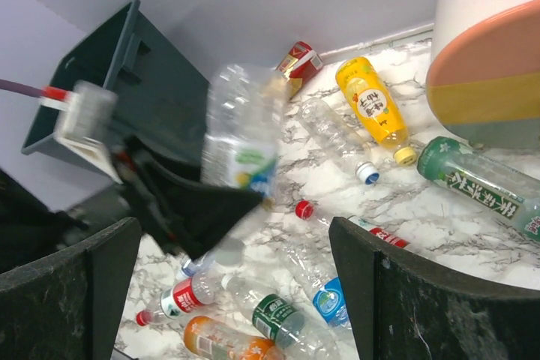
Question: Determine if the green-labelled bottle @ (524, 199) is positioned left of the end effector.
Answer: no

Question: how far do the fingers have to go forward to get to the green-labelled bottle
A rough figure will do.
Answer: approximately 13 cm

